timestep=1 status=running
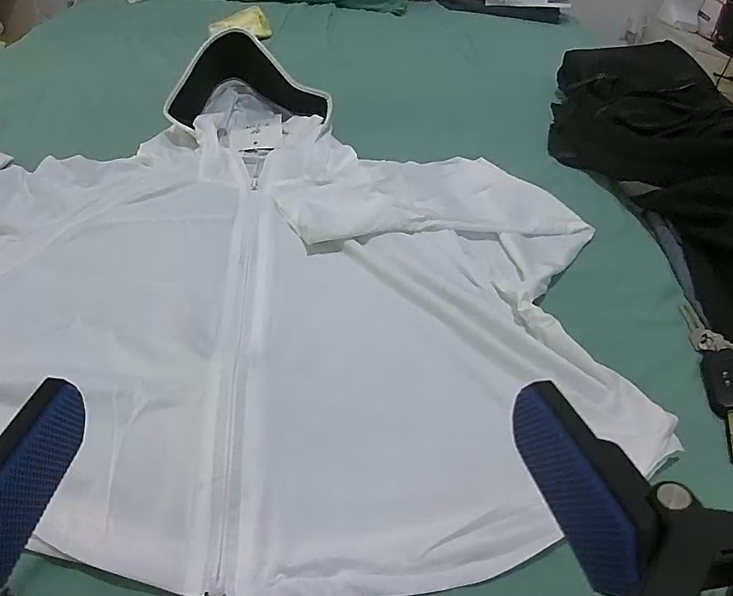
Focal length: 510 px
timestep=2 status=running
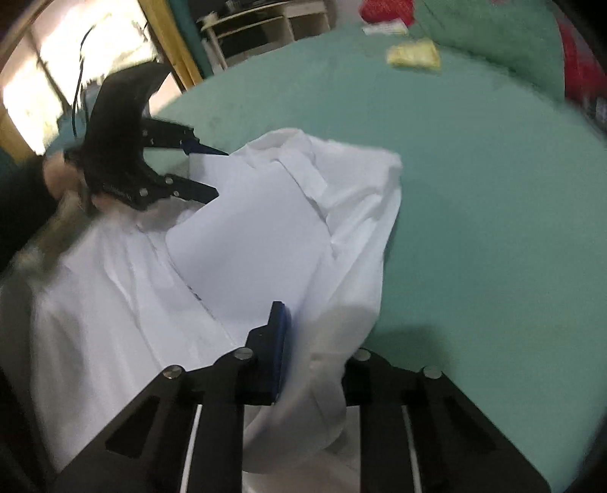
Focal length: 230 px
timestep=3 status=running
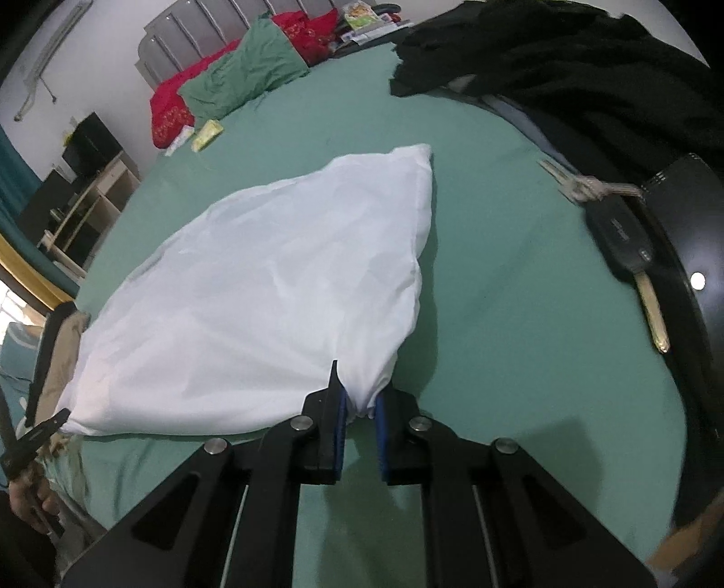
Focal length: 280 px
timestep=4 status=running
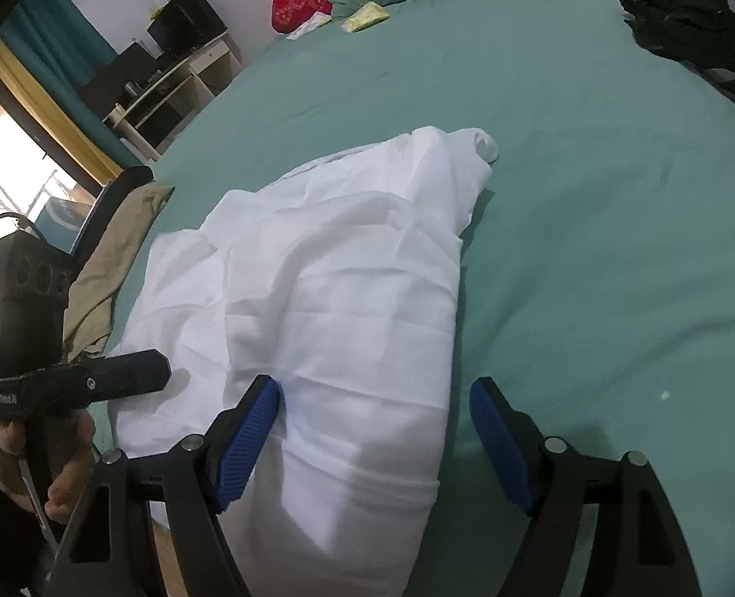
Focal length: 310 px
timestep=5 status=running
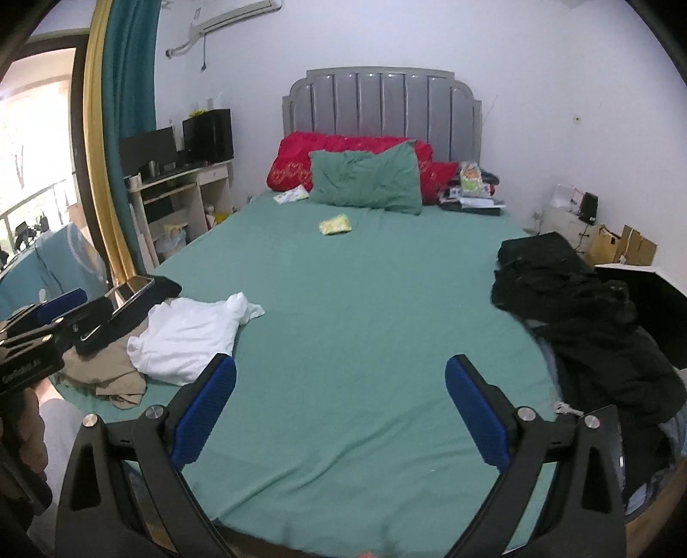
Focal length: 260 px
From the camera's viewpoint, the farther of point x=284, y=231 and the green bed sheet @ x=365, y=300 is point x=284, y=231.
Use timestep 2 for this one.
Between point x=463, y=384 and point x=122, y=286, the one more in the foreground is point x=463, y=384.
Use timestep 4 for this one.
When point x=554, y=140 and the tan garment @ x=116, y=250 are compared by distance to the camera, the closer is point x=554, y=140.
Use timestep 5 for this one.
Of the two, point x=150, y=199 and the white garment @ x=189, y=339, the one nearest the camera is the white garment @ x=189, y=339.
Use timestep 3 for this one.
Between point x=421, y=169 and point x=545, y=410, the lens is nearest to point x=545, y=410.
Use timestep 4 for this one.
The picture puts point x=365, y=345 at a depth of 105mm.
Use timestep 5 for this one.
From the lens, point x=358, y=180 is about 1254mm away.
